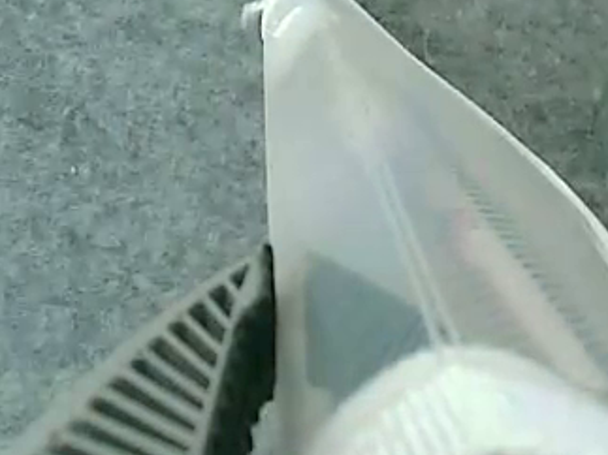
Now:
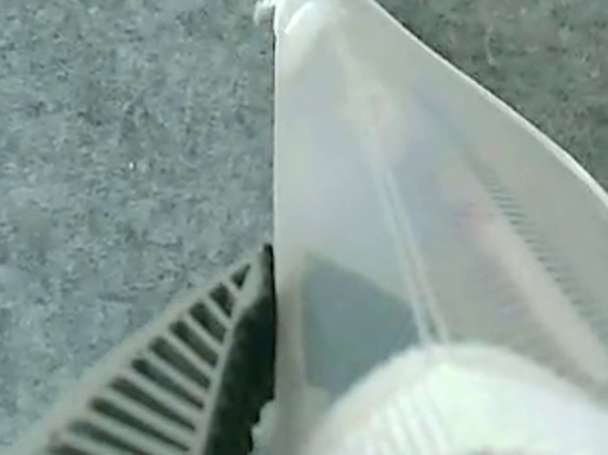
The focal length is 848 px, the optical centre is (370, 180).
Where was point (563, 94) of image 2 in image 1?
[502, 93]
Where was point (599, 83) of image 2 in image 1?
[536, 81]
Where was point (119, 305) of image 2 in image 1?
[64, 309]
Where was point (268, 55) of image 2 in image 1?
[209, 58]
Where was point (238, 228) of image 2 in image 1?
[182, 230]
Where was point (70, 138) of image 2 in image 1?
[11, 143]
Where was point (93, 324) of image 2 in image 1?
[37, 329]
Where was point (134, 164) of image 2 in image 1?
[76, 168]
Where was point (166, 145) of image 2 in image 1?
[108, 149]
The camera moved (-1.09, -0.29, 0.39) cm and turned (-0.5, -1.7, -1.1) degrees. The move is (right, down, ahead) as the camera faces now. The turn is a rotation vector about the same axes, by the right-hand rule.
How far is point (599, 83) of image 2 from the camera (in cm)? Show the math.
Same point in image 1: (536, 81)
Lens distortion: small
With the camera's turn undone = (536, 81) rotated by (0.5, 1.7, 1.1) degrees = (564, 76)
Disparity in x = 564 - 599 = -35 px
Pixels from centre = 564 - 370 = 194 px
Depth = (focal length * move right - pixels from centre * move ahead) / disparity = (848 * (-1.09) - 194 * 0.39) / (-35) = (-924.32 - 75.66) / (-35) = -999.98 / (-35) = 28.6 cm
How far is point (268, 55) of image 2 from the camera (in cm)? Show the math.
Same point in image 1: (209, 58)
Lens distortion: small
With the camera's turn undone = (209, 58) rotated by (0.5, 1.7, 1.1) degrees = (237, 48)
Disparity in x = 237 - 268 = -31 px
Pixels from centre = 237 - 370 = -133 px
Depth = (focal length * move right - pixels from centre * move ahead) / disparity = (848 * (-1.09) - (-133) * 0.39) / (-31) = (-924.32 - (-51.87)) / (-31) = -872.45 / (-31) = 28.1 cm
